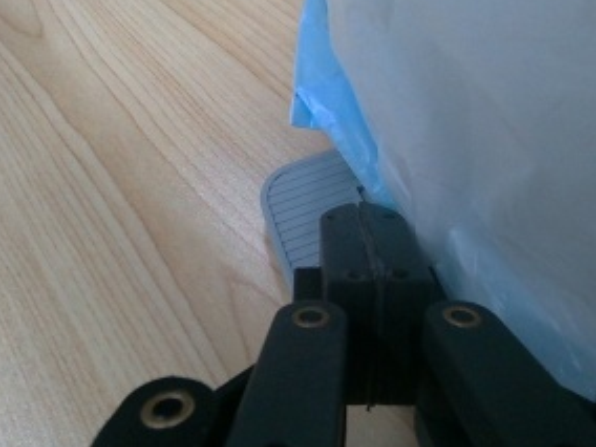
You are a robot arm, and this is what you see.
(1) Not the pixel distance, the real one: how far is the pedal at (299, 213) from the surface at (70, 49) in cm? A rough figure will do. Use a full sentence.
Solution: The direct distance between the pedal at (299, 213) and the surface at (70, 49) works out to 12 cm.
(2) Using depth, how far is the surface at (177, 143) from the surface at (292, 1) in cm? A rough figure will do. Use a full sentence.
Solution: The surface at (177, 143) and the surface at (292, 1) are 10 cm apart.
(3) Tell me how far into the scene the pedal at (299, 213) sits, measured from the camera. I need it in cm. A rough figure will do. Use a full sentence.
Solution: The distance from the camera to the pedal at (299, 213) is 14 cm.
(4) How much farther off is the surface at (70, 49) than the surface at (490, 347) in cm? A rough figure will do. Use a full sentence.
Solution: With the surface at (490, 347) set to zero depth, the surface at (70, 49) sits at 12 cm.
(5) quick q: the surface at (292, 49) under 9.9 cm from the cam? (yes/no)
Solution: no
